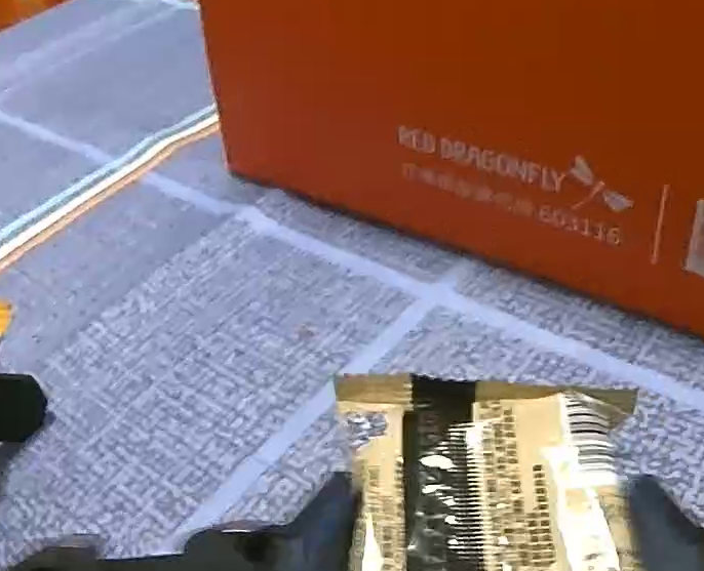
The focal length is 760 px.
| the spot at <404, 22> distance from the orange box near <689, 158> | 3.3 in |
| depth to the spot at <13, 58> | 17.9 in |
| range the spot at <84, 14> to the spot at <13, 58> | 2.8 in |
| depth of the orange box near <689, 158> | 6.6 in |
| depth gap the spot at <247, 343> vs the spot at <641, 114> | 2.0 in |
